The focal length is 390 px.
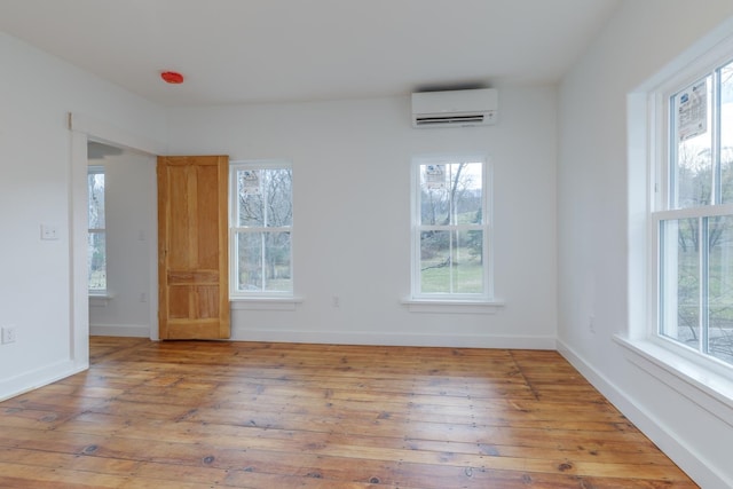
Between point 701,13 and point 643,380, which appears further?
point 643,380

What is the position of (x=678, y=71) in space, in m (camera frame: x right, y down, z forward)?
(1.66, -0.92, 2.06)

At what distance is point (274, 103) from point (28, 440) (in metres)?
3.48

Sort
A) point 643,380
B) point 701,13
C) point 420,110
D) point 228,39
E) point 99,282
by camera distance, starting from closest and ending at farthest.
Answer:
1. point 701,13
2. point 643,380
3. point 228,39
4. point 420,110
5. point 99,282

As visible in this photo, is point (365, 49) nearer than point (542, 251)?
Yes

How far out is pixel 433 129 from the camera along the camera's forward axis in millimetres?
3971

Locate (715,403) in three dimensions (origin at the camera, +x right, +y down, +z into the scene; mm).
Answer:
(1464, 668, 1621)

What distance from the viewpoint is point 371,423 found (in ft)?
7.76

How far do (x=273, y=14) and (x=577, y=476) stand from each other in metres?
3.17

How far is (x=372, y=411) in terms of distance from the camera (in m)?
2.52

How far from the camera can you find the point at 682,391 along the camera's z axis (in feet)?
6.09

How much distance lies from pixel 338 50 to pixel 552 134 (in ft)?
7.39

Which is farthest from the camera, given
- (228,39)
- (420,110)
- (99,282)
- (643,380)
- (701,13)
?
(99,282)

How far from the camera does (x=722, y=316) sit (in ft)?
5.92

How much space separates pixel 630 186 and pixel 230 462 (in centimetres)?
279

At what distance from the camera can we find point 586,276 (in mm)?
3088

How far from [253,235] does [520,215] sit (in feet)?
9.47

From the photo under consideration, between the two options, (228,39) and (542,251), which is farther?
(542,251)

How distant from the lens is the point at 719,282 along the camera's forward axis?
1.81 m

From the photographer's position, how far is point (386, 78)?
3.57m

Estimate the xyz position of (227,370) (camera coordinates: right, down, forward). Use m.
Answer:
(-1.21, 1.10, 3.36)

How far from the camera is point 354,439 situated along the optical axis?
85.8 inches

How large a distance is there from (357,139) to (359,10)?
5.39ft
